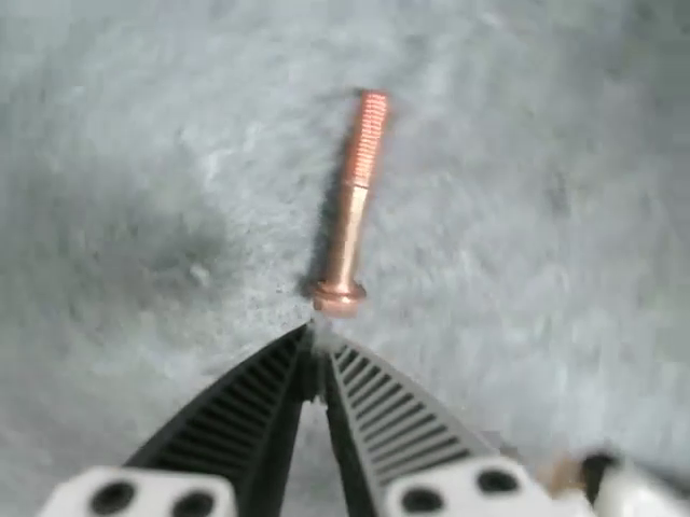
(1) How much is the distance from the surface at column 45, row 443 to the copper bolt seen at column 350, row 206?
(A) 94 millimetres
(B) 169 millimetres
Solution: B
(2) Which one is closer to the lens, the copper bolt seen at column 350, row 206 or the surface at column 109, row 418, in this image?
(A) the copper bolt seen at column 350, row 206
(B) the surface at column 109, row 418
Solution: A
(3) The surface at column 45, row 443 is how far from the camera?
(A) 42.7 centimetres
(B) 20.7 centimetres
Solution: B
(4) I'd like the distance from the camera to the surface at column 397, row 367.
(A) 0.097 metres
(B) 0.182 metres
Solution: B
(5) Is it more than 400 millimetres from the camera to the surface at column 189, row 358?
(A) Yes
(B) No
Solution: B
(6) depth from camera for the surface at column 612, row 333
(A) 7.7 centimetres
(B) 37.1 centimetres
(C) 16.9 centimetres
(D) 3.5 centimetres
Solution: C
